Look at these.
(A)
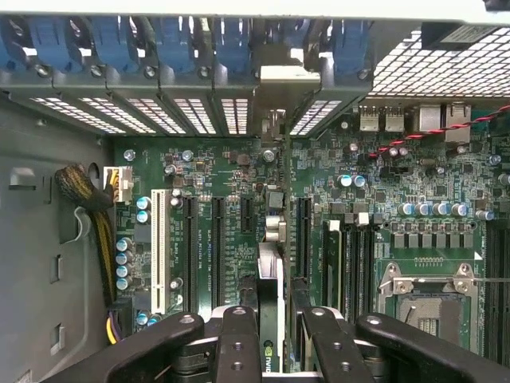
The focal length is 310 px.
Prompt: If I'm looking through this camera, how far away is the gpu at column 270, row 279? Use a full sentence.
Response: The camera is separated from the gpu at column 270, row 279 by 0.137 m.

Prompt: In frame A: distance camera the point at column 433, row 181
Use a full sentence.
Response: The image puts the point at column 433, row 181 at a depth of 0.231 m.

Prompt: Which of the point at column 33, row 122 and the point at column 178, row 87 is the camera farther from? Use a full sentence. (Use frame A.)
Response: Between the point at column 33, row 122 and the point at column 178, row 87, the greater distance from the camera belongs to the point at column 33, row 122.

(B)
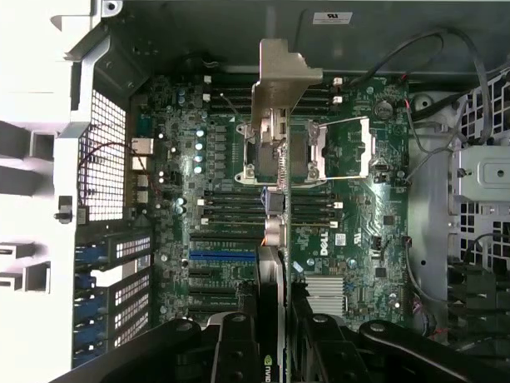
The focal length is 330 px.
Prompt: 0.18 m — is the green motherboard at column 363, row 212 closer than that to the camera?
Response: No.

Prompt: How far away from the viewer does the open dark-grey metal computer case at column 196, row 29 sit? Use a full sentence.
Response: In camera coordinates, the open dark-grey metal computer case at column 196, row 29 has a depth of 0.285 m.

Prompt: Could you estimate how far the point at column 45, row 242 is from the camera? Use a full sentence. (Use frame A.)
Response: The point at column 45, row 242 sits 0.159 m from the camera.

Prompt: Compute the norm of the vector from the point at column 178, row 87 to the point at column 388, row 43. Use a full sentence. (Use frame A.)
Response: The segment joining the point at column 178, row 87 and the point at column 388, row 43 has a length of 0.079 m.

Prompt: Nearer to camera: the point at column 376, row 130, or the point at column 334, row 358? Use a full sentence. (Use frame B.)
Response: Of the two, the point at column 376, row 130 and the point at column 334, row 358, the one nearest the camera is the point at column 334, row 358.

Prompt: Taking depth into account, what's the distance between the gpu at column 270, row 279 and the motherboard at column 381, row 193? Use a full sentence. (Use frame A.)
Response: In the real scene, the gpu at column 270, row 279 and the motherboard at column 381, row 193 are separated by 0.132 m, point to point.

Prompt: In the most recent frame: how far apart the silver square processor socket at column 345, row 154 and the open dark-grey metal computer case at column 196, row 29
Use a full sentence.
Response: The direct distance between the silver square processor socket at column 345, row 154 and the open dark-grey metal computer case at column 196, row 29 works out to 0.200 m.

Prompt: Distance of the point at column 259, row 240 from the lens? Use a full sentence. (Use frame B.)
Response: Along the camera's viewing axis, the point at column 259, row 240 is 0.364 m out.

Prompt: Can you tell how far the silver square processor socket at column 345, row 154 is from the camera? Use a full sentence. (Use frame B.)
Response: Relative to the camera, the silver square processor socket at column 345, row 154 sits at a depth of 0.369 m.

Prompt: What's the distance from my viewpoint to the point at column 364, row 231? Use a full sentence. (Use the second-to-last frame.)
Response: The point at column 364, row 231 appears at a camera distance of 0.223 m.

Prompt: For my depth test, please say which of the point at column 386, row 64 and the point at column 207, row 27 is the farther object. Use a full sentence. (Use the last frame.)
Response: Depth comparison of the point at column 386, row 64 and the point at column 207, row 27: the farther is the point at column 386, row 64.

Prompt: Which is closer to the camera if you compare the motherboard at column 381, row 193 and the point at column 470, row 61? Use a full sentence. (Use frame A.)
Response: Depth-wise, of the motherboard at column 381, row 193 and the point at column 470, row 61, the nearer is the point at column 470, row 61.

